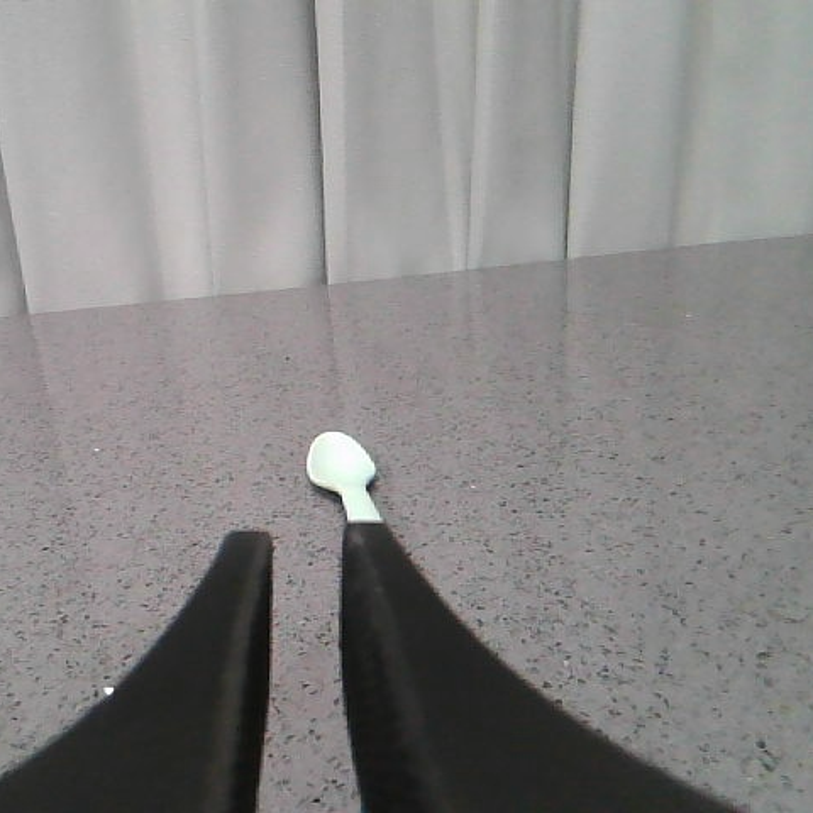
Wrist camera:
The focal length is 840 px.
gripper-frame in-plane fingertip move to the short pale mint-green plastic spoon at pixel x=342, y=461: Right: 2.5cm, down: 12.2cm.
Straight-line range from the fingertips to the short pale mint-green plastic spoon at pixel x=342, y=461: 29.4cm.
